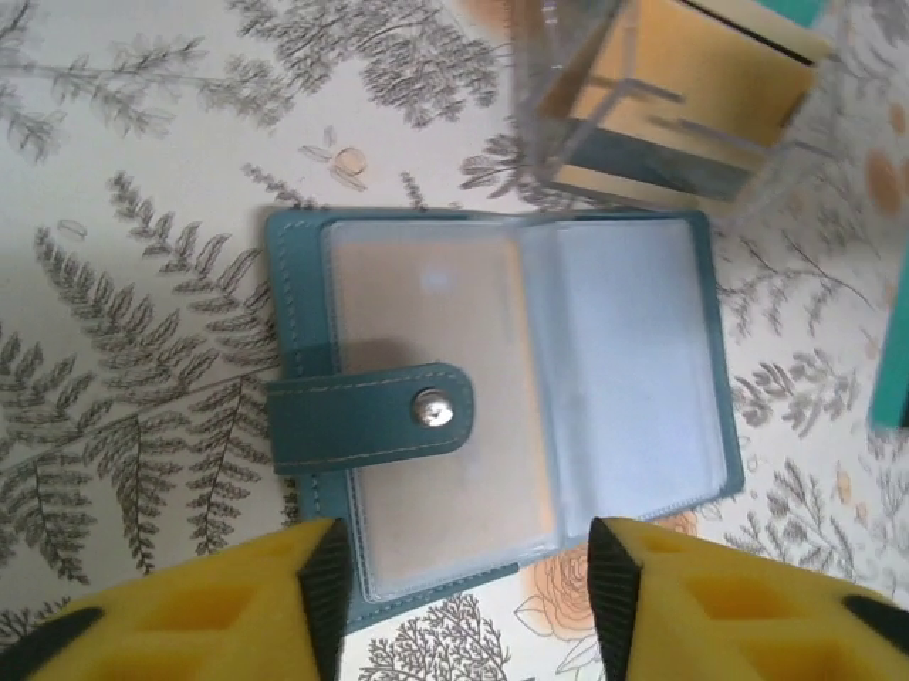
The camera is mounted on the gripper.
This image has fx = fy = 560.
What forward distance along the approach axis separates the fingertips from the tan card? Report lengths in cm. Roughly is fine. Say it as you would aloud.
Answer:
Four centimetres.
Does the ray from the fingers go within 3 centimetres of the card holder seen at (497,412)? Return a boolean.
Answer:
True
find the forward offset of the card holder from the fingertips along the gripper's pointing direction
Report lengths in cm. Roughly is fine. Say it as you would aloud.
Answer:
Six centimetres.
